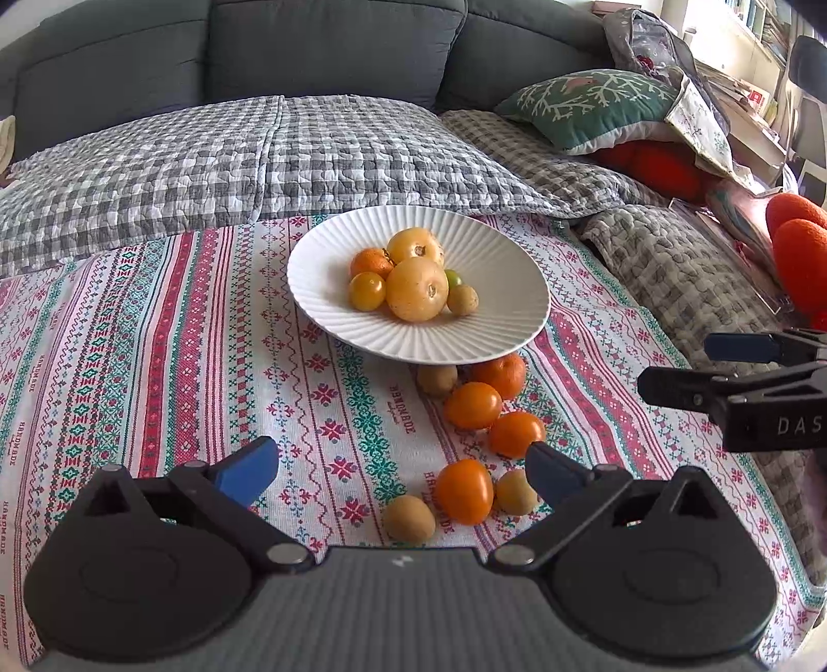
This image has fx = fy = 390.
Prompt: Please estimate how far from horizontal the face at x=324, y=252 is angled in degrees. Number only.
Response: 26

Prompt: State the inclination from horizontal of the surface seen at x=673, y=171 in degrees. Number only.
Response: 73

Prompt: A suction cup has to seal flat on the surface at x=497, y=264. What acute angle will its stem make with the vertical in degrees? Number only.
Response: 29

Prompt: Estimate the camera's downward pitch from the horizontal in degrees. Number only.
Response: 45

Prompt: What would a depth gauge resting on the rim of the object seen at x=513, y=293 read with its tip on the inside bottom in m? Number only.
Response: 0.035

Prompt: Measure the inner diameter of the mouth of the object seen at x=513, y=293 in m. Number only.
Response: 0.200

